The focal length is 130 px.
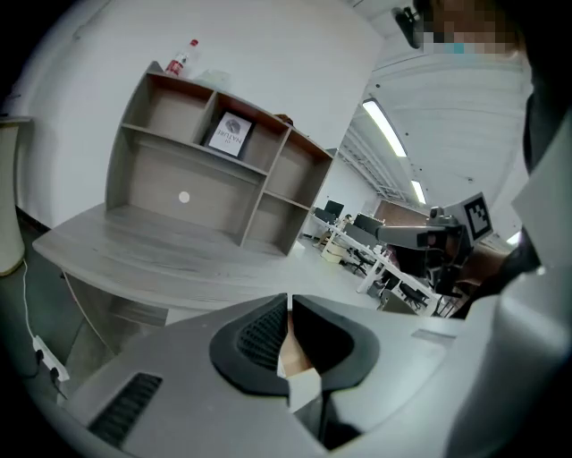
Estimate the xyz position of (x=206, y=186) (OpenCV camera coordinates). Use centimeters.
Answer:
(-38.2, -18.8, 54.7)

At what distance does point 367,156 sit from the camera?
2.78m

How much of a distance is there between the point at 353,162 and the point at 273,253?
12.893 ft

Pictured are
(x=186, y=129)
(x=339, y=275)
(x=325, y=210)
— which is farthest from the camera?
(x=325, y=210)

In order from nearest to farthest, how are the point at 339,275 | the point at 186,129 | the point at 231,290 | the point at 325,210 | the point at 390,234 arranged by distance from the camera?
the point at 390,234
the point at 231,290
the point at 186,129
the point at 339,275
the point at 325,210

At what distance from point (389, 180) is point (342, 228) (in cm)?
232.8

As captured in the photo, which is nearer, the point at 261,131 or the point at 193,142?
the point at 193,142

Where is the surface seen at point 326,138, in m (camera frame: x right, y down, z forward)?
(0.211, -0.510, 0.676)

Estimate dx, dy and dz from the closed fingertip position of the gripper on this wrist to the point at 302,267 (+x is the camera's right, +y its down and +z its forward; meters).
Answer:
(0.058, 0.152, 0.558)

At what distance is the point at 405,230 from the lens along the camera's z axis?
0.17 m

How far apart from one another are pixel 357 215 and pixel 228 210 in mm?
2787

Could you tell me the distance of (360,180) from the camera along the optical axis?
4173 millimetres

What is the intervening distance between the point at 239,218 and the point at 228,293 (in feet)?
1.38

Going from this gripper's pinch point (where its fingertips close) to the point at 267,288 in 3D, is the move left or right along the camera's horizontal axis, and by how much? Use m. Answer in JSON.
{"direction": "left", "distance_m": 0.080}

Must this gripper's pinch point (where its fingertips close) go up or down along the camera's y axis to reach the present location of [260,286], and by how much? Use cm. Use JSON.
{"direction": "down", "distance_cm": 14.0}

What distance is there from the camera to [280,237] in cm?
80.7

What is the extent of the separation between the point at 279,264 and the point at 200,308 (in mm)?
388

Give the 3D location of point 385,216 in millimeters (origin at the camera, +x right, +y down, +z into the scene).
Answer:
(3808, -455, 4703)

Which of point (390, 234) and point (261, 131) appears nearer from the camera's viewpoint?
point (390, 234)

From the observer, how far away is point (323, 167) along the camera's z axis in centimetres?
64.7

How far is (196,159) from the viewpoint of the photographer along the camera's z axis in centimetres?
48.1

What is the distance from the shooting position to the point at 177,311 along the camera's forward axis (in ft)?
0.70

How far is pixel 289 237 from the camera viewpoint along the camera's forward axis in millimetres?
745

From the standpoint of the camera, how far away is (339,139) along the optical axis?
2.333 ft

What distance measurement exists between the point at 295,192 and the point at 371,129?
8.531 ft

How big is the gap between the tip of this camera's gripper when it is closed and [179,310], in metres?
0.30

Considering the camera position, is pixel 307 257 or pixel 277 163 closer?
pixel 277 163
